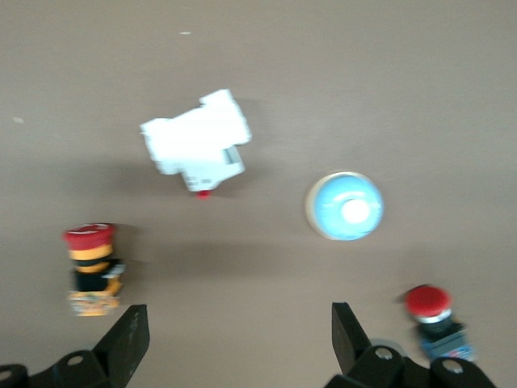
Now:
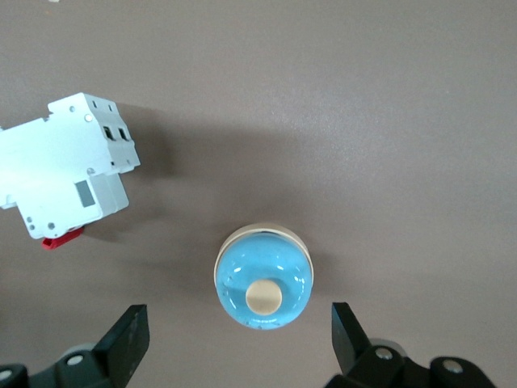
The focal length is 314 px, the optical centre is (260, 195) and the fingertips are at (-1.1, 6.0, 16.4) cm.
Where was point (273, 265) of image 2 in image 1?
[357, 192]
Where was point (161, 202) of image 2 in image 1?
[264, 164]
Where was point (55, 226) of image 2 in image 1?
[210, 181]
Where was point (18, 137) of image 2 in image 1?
[181, 121]
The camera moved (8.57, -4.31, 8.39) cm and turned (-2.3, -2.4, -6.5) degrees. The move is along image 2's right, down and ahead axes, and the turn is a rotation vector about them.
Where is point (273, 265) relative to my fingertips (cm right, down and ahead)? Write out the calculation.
Match in image 1: (357, 192)
Lens distortion: small
Without the rotation = (357, 192) rotated by (2.3, 2.4, 6.5) degrees = (372, 191)
Shift in x = 372 - 273 = 99 px
Pixels from centre = 372 - 260 = 112 px
Depth = (focal length · move right - pixels from centre · move ahead) / shift = (314 · 8.57 - 112 · 8.39) / 99 = (2690.98 - 939.68) / 99 = 1751.3 / 99 = 17.7 cm
Right of the camera = (x - centre x) · depth / focal length = (273 - 260) · 17.7 / 314 = 0.7 cm
Down from the camera = (y - centre y) · depth / focal length = (265 - 195) · 17.7 / 314 = 3.9 cm
From the fingertips = (right, down, depth) - fingertips = (0.7, 3.9, 17.7) - (-1.1, 6.0, 16.4) = (1.8, -2.1, 1.3) cm
Would the fingertips close on that exact spot? no
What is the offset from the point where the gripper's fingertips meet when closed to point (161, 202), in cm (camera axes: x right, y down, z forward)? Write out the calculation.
Match in image 1: (264, 164)
Lens distortion: small
Without the rotation = (264, 164) rotated by (2.3, 2.4, 6.5) degrees = (281, 153)
Shift in x = 281 - 161 = 120 px
Pixels from centre = 281 - 260 = 21 px
Depth = (focal length · move right - pixels from centre · move ahead) / shift = (314 · 8.57 - 21 · 8.39) / 120 = (2690.98 - 176.19) / 120 = 2514.79 / 120 = 21.0 cm
Right of the camera = (x - centre x) · depth / focal length = (161 - 260) · 21.0 / 314 = -6.6 cm
Down from the camera = (y - centre y) · depth / focal length = (202 - 195) · 21.0 / 314 = 0.5 cm
From the fingertips = (right, down, depth) - fingertips = (-6.6, 0.5, 21.0) - (-1.1, 6.0, 16.4) = (-5.5, -5.5, 4.6) cm
Would the fingertips close on that exact spot? no
